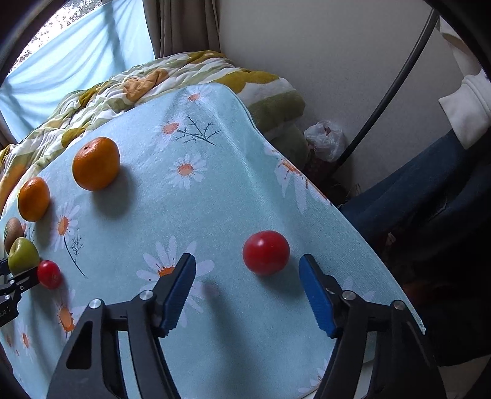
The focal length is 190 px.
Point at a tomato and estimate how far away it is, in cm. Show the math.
Pixel: (266, 249)
Opposite edges: (243, 260), (288, 245)
Span in the image = sqrt((288 - 243)^2 + (260 - 245)^2) = 47 px
True span: about 3.0 cm
Distance = focal length * true span / span in the image = 190 * 3.0 / 47 = 12.1 cm
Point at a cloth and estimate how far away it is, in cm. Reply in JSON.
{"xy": [248, 337], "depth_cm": 11.0}
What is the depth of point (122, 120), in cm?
21.4
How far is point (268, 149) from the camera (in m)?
0.12
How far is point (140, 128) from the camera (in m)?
0.20
